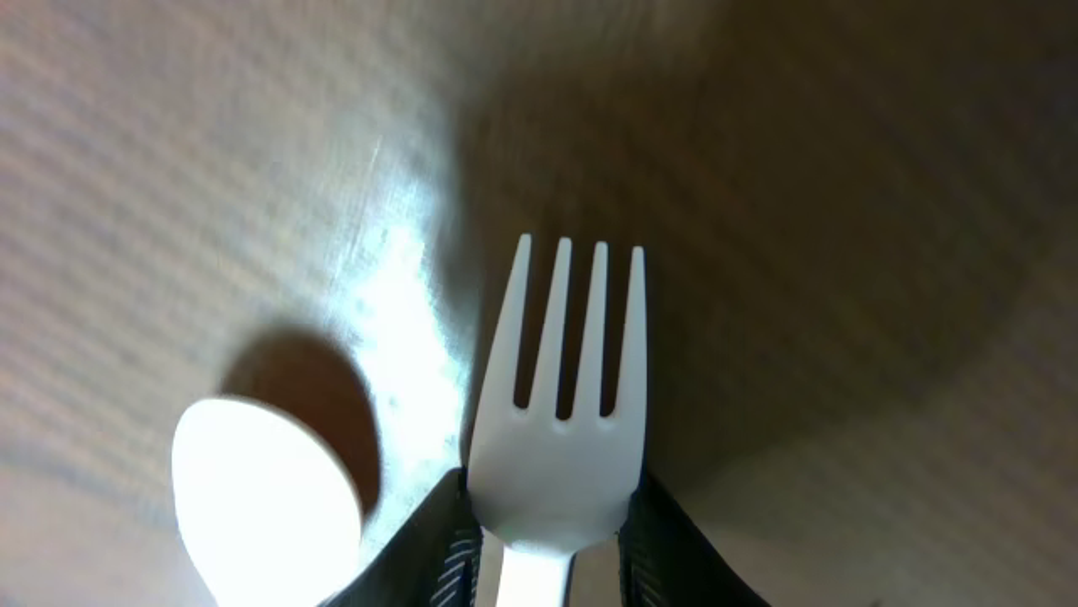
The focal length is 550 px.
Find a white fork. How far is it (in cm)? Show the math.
Position in the image: (551, 466)
Edges: (478, 414), (641, 437)
Apparent span = √((641 − 478)² + (437 − 414)²) = 165 px
Real span ≈ 2.5 cm
Depth = focal length × real span ÷ apparent span = 550 × 2.5 ÷ 165 = 8.3 cm
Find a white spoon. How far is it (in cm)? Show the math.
Position in the image: (266, 503)
Edges: (176, 502), (357, 502)
Apparent span = 357 − 176 = 181 px
Real span ≈ 3.1 cm
Depth = focal length × real span ÷ apparent span = 550 × 3.1 ÷ 181 = 9.4 cm
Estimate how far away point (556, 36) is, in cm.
6.7
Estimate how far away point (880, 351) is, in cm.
8.1
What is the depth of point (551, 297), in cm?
7.7
